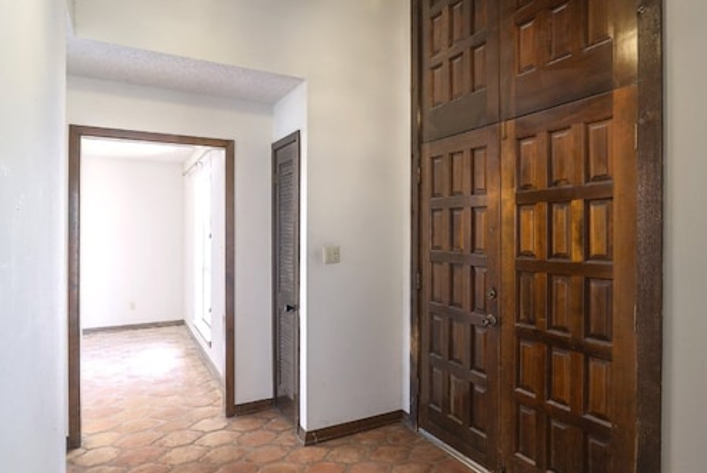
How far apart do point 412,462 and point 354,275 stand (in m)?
1.32

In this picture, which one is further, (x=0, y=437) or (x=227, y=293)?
(x=227, y=293)

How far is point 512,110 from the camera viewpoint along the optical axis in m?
2.45

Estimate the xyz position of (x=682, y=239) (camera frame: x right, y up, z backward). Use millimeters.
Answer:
(1251, -10, -1636)

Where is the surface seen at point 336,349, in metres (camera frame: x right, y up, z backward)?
(-0.12, -0.82, -3.31)

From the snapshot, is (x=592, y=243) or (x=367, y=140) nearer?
(x=592, y=243)

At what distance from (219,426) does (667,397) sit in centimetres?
306

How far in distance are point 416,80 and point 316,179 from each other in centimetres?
101

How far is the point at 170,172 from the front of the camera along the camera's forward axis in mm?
7555

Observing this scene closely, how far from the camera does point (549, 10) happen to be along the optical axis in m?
2.24

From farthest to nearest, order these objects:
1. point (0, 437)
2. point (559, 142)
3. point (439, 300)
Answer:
point (439, 300)
point (559, 142)
point (0, 437)

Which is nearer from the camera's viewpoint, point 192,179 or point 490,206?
point 490,206

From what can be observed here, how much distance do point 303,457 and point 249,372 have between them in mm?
1032

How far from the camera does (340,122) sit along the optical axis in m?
3.36

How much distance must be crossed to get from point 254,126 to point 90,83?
1145mm

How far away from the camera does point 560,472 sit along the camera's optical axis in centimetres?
215

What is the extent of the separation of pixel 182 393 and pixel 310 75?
122 inches

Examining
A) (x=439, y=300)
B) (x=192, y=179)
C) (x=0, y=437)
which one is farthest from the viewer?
(x=192, y=179)

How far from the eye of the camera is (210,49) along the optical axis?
3038 mm

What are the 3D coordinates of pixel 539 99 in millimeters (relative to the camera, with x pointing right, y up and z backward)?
(954, 701, -2285)

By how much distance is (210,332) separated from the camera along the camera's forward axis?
5.33 m

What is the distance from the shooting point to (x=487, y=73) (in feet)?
8.63

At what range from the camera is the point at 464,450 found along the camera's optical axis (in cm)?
282
